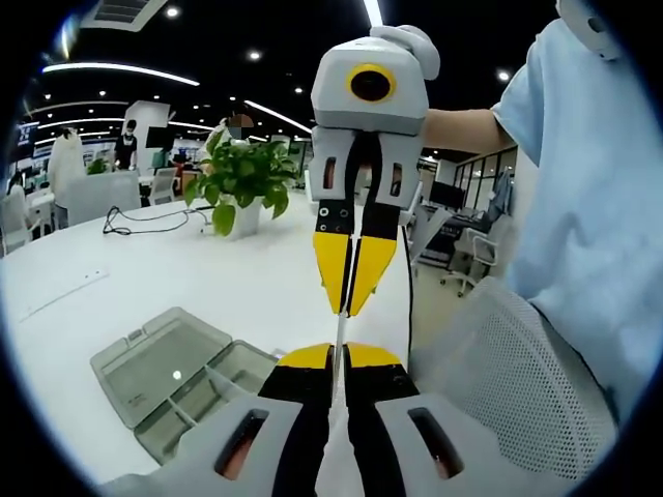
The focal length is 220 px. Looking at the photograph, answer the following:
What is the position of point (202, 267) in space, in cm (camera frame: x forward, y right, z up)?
(40.6, -28.9, -4.4)

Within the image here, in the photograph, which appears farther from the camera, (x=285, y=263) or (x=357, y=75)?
(x=285, y=263)

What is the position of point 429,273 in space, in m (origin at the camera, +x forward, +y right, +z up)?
(2.669, 1.211, -0.348)

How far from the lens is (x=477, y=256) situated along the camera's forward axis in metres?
2.02

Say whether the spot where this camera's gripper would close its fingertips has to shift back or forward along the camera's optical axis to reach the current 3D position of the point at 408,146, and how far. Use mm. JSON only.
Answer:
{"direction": "forward", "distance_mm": 21}

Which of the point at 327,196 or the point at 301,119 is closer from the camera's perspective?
the point at 327,196

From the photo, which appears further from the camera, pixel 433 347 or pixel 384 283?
pixel 384 283

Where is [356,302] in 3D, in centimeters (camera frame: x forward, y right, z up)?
(11.8, 1.1, -3.1)

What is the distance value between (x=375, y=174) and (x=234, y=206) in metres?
0.51

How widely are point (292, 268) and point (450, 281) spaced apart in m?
2.60

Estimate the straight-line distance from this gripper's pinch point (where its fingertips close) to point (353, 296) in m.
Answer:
0.03

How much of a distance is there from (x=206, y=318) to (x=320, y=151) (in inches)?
11.22

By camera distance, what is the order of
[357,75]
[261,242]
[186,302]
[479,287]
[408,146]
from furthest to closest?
[261,242], [186,302], [479,287], [408,146], [357,75]

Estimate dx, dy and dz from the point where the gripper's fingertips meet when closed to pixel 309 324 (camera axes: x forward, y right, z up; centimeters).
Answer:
(20.4, -4.6, -6.0)

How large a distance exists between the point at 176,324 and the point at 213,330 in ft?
0.20

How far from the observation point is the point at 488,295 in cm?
21.3

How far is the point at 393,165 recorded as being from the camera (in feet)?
0.44

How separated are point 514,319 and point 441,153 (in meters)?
6.19

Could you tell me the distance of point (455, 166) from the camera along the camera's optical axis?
5.06 m

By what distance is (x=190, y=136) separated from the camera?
4218 millimetres

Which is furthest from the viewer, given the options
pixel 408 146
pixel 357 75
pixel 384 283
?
pixel 384 283

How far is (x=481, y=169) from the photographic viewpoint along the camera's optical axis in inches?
170.99

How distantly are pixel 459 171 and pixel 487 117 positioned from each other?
608.5cm

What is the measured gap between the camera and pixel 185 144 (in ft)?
13.81

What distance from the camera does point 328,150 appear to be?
14.2 centimetres

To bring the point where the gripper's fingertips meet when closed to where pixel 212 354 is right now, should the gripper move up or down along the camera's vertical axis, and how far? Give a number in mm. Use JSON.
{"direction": "down", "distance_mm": 57}

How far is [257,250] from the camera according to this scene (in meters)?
0.55
